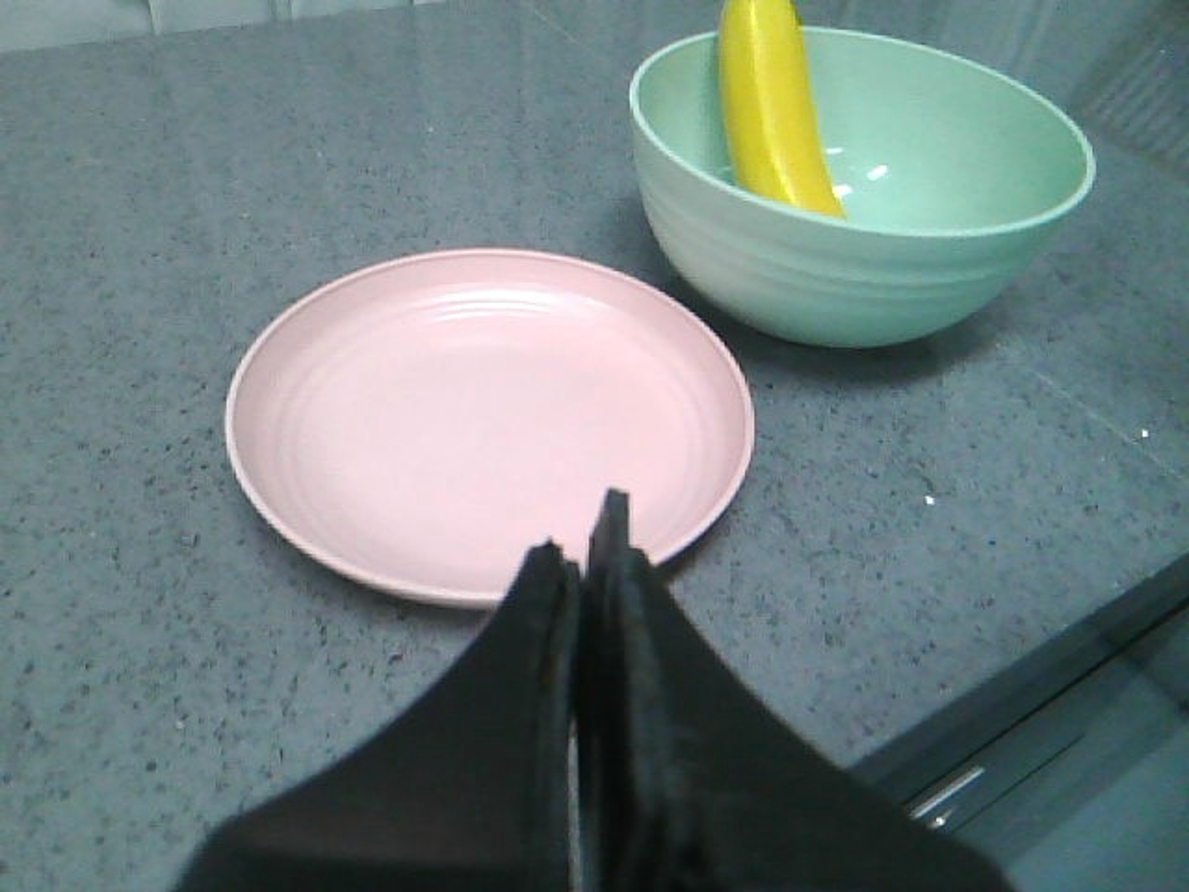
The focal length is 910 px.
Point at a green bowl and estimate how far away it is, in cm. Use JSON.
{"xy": [959, 168], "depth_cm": 45.3}
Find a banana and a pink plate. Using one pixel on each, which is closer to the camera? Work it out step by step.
Banana: at (770, 119), depth ≈ 42.8 cm
Pink plate: at (439, 413), depth ≈ 36.8 cm
Compare the depths: 36.8 < 42.8
Closer: pink plate
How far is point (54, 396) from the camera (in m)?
0.36
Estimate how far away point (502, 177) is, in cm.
52.5
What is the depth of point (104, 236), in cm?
44.8
